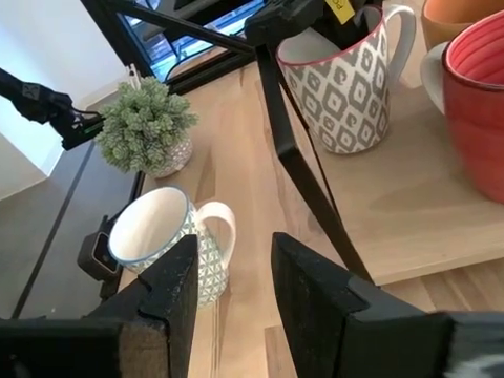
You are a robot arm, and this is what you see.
Operator: Which of the red mug @ (477, 67) or the green-patterned mug @ (162, 216) could the wrist camera touch with a longer straight move?
A. the green-patterned mug B. the red mug
Robot: A.
Operator: Towing the red mug @ (477, 67) and the green-patterned mug @ (162, 216) away from the lens together, is the red mug @ (477, 67) the trailing one?
A. yes B. no
Robot: A.
Operator: Would a block dropped immediately to the image-right of the green-patterned mug @ (162, 216) crowd the space between the green-patterned mug @ (162, 216) and the red mug @ (477, 67)?
A. no B. yes
Robot: B.
Operator: Should someone push the red mug @ (477, 67) leftward, as the camera sees it, to bring it within the gripper's reach?
A. no B. yes
Robot: B.
Operator: Moving the green spiky plant ball away from the photo's centre by pulling: which side is the puller on, right or left?
A. left B. right
Robot: A.
